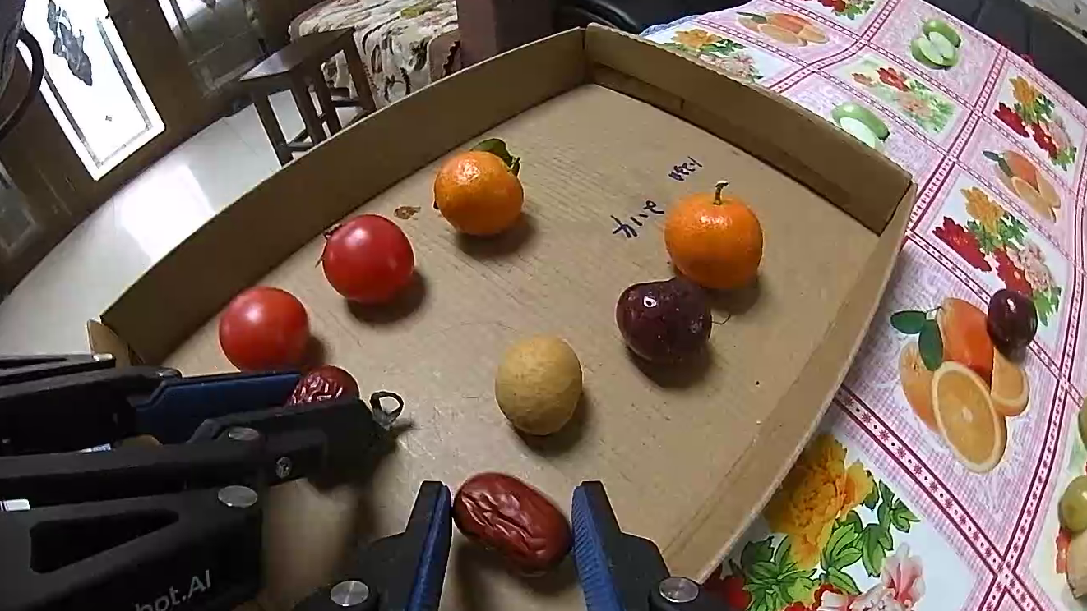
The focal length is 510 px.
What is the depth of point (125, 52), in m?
1.665
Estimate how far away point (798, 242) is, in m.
0.187
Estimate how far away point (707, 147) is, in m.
0.226
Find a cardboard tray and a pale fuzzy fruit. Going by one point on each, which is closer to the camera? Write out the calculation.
Cardboard tray: at (596, 110), depth ≈ 25.1 cm
Pale fuzzy fruit: at (536, 384), depth ≈ 13.5 cm
Compare the depths: 13.5 < 25.1
Closer to the camera: pale fuzzy fruit
